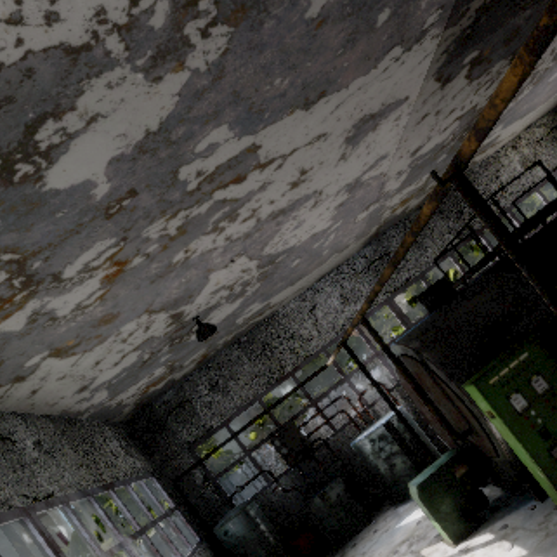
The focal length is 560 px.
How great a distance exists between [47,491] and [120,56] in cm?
696

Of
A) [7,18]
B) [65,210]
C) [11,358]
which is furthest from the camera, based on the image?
[11,358]

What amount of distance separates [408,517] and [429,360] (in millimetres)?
5920

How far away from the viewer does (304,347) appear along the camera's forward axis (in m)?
17.7

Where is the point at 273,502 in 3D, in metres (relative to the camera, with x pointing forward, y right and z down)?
(16.28, -0.15, 6.95)

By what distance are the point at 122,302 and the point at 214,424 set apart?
8769 millimetres

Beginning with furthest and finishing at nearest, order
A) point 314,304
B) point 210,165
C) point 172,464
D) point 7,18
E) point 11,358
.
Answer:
point 314,304, point 172,464, point 11,358, point 210,165, point 7,18

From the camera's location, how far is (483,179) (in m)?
19.3

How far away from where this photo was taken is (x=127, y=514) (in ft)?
37.9

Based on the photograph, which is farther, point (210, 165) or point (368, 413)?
point (368, 413)

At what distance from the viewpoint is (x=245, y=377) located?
685 inches

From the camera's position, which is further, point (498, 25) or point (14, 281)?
point (498, 25)

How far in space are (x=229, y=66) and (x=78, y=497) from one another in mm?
7849

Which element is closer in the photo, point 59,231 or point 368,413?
point 59,231

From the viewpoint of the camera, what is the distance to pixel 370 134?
33.9ft

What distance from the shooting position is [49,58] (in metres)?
4.62

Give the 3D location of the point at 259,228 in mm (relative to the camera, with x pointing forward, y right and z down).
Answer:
(10584, -309, -830)

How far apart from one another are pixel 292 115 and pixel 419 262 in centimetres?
1165

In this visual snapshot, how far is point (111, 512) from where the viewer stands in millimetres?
47423

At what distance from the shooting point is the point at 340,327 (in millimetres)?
17843

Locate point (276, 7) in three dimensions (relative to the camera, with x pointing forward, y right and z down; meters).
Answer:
(5.86, 0.02, -2.52)

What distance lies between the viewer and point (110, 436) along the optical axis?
14461mm

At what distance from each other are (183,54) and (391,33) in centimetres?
345
